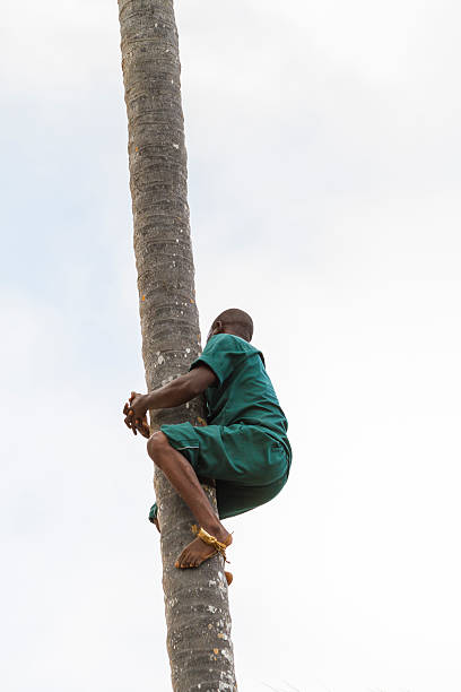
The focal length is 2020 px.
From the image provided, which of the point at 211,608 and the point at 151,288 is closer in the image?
the point at 211,608

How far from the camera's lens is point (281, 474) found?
32.3ft

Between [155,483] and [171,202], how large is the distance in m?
1.87

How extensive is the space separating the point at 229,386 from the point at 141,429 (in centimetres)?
51

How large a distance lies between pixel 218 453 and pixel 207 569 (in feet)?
2.25

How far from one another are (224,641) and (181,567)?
46 cm

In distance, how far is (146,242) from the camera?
10383mm

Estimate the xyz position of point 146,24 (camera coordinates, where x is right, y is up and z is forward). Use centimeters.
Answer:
(-49, 188, 1180)

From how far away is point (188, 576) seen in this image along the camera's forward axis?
8578mm

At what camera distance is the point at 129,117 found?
37.2ft

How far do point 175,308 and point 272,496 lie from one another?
3.51ft

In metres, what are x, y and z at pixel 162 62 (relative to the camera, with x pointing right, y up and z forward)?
(-0.39, 1.61, 11.52)

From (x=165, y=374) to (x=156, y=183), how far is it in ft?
4.81

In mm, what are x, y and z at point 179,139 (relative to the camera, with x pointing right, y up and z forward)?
(-283, 1136, 11133)

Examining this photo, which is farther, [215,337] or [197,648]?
[215,337]

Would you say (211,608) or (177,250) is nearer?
(211,608)

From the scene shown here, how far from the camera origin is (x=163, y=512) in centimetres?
910

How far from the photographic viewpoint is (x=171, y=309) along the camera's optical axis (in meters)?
9.91

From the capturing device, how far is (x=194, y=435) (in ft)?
29.7

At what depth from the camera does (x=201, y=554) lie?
860 cm

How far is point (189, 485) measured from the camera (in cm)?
887
